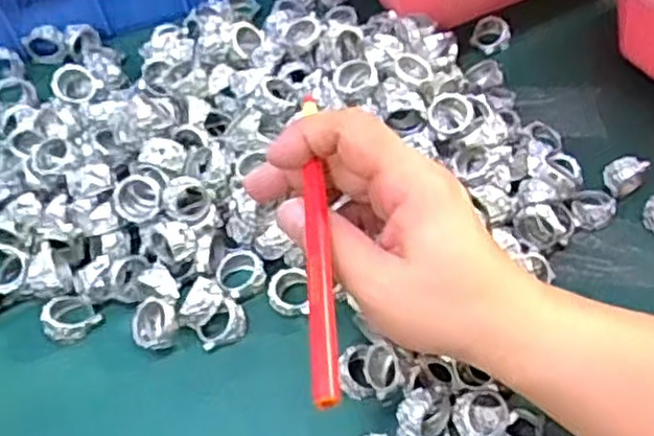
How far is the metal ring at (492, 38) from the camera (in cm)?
48.6
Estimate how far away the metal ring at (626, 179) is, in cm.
40.7
